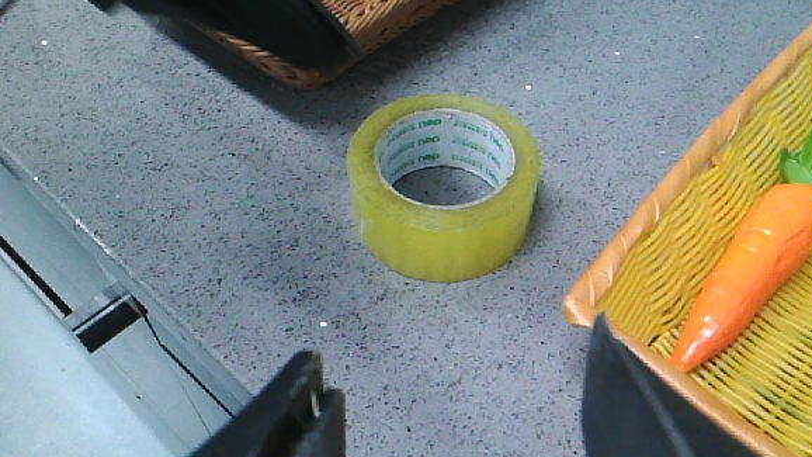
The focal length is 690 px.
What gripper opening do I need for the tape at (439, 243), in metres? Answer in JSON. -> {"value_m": 0.10}
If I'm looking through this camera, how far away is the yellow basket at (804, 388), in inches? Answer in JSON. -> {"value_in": 14}
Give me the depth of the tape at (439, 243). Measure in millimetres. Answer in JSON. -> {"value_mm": 370}
